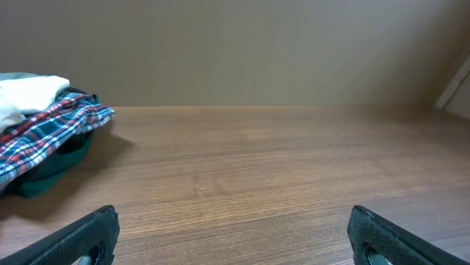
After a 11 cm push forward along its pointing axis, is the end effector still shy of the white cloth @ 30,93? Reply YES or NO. YES
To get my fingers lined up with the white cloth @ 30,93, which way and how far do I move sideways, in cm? 28.8 cm to the left
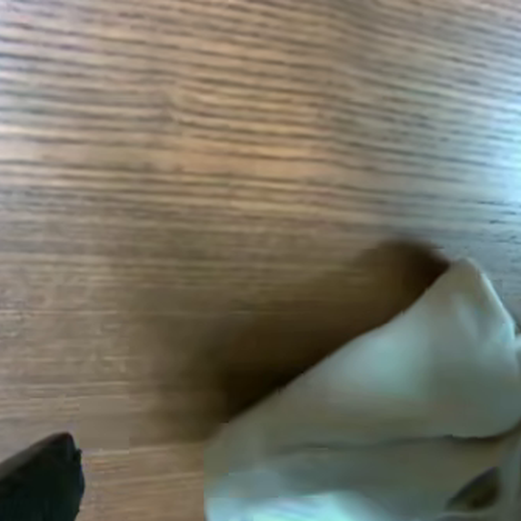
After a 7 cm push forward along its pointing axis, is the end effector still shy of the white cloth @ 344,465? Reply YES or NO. NO
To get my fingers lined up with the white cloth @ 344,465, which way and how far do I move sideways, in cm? 0.5 cm to the right
